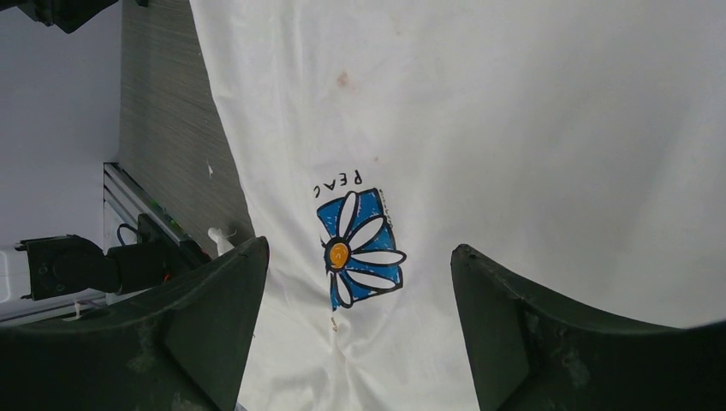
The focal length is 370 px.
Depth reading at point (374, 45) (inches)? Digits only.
9.4

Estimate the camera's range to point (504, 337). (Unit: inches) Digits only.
3.7

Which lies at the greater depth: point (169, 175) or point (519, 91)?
point (169, 175)

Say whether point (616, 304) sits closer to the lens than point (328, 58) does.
yes

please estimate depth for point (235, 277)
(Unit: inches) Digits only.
4.4

